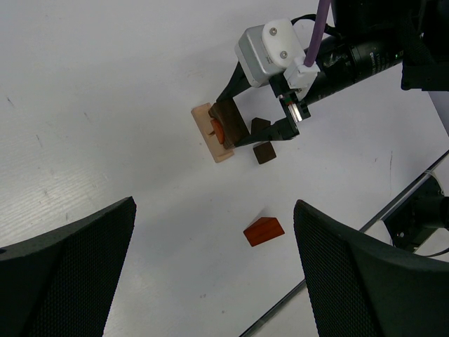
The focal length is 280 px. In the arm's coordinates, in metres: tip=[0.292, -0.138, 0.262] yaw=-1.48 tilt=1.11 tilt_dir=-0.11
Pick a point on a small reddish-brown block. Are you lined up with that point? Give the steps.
Small reddish-brown block: at (267, 228)
Spot straight below the gripper: (152, 214)
Gap right in the picture ~ 0.169 m
Gap up in the picture ~ -0.017 m
Picture right, in the arm's axes = (cos(yaw), sin(yaw)) = (cos(-1.48), sin(-1.48)) = (0.091, -0.996)
Picture up, in the arm's axes = (-sin(yaw), cos(yaw)) = (0.996, 0.091)
Move = gap right * picture right + gap up * picture up = 0.169 * (0.091, -0.996) + (-0.017) * (0.996, 0.091) = (-0.002, -0.170) m
Target = tip + move = (0.292, -0.138) + (-0.002, -0.170) = (0.290, -0.308) m
Distance to move = sqrt((-0.002)**2 + (-0.170)**2) = 0.170 m
Lined up (within 0.02 m)? 0.170 >= 0.02, so no
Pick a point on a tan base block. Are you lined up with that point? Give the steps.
Tan base block: at (200, 112)
Spot straight below the gripper: (152, 214)
Gap right in the picture ~ 0.059 m
Gap up in the picture ~ 0.153 m
Picture right, in the arm's axes = (cos(yaw), sin(yaw)) = (cos(-1.48), sin(-1.48)) = (0.091, -0.996)
Picture up, in the arm's axes = (-sin(yaw), cos(yaw)) = (0.996, 0.091)
Move = gap right * picture right + gap up * picture up = 0.059 * (0.091, -0.996) + 0.153 * (0.996, 0.091) = (0.158, -0.045) m
Target = tip + move = (0.292, -0.138) + (0.158, -0.045) = (0.450, -0.183) m
Distance to move = sqrt(0.158**2 + (-0.045)**2) = 0.164 m
Lined up (within 0.02 m)? 0.164 >= 0.02, so no
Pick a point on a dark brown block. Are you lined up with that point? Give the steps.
Dark brown block: at (264, 151)
Spot straight below the gripper: (152, 214)
Gap right in the picture ~ 0.170 m
Gap up in the picture ~ 0.106 m
Picture right, in the arm's axes = (cos(yaw), sin(yaw)) = (cos(-1.48), sin(-1.48)) = (0.091, -0.996)
Picture up, in the arm's axes = (-sin(yaw), cos(yaw)) = (0.996, 0.091)
Move = gap right * picture right + gap up * picture up = 0.170 * (0.091, -0.996) + 0.106 * (0.996, 0.091) = (0.121, -0.160) m
Target = tip + move = (0.292, -0.138) + (0.121, -0.160) = (0.413, -0.298) m
Distance to move = sqrt(0.121**2 + (-0.160)**2) = 0.201 m
Lined up (within 0.02 m)? 0.201 >= 0.02, so no
